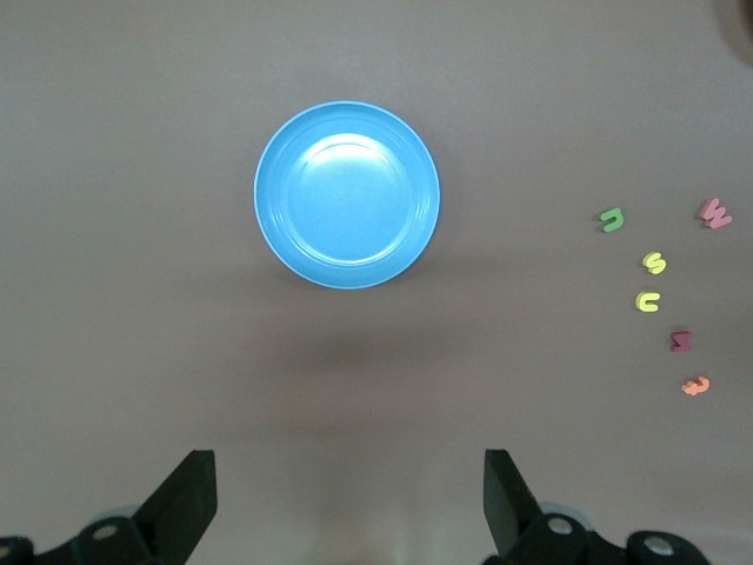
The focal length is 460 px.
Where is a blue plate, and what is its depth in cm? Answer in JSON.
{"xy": [346, 187], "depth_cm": 50.0}
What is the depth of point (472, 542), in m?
0.63
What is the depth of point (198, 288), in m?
0.53
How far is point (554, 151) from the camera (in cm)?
50.3
